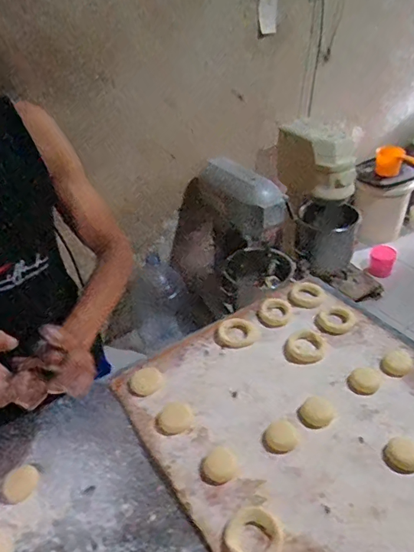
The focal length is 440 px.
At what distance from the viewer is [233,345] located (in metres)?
0.727

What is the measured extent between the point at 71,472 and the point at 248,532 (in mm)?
245

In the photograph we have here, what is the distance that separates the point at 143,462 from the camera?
1.932 ft

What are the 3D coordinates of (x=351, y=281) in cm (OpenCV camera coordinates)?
(72.6, 2.8, 221.9)

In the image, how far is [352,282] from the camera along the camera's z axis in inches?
87.28

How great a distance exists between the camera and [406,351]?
0.692 m

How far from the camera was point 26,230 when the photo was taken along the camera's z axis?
65.6 cm

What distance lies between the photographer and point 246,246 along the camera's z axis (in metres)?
1.840

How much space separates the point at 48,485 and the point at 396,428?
46.5 cm

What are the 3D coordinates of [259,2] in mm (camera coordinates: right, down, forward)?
(204, -1068, 1722)

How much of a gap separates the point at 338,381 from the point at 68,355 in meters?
0.389

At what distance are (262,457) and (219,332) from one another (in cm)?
22.7

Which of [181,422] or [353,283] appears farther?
[353,283]

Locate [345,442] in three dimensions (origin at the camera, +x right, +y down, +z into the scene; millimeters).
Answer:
(184, 221, 586)

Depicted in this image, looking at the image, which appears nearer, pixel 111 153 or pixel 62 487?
pixel 62 487

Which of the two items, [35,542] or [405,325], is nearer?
[35,542]

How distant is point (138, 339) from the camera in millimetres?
2004

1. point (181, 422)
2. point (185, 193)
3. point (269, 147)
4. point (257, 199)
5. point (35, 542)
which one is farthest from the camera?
point (269, 147)

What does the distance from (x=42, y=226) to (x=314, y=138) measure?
131.5 centimetres

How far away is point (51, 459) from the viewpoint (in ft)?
1.969

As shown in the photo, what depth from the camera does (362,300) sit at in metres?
2.309

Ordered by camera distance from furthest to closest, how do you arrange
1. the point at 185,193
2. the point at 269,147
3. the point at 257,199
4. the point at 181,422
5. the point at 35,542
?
the point at 269,147 → the point at 185,193 → the point at 257,199 → the point at 181,422 → the point at 35,542

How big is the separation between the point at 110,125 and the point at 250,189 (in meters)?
0.716
